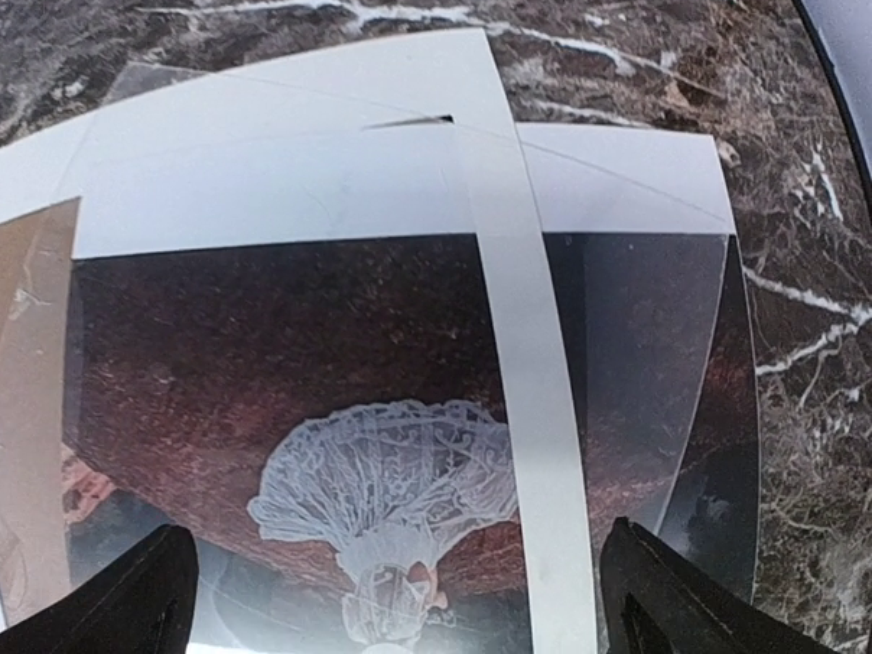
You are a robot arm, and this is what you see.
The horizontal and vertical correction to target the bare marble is 15.6 centimetres to the right and 12.4 centimetres up.
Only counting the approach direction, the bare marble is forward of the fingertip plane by 18.3 centimetres.
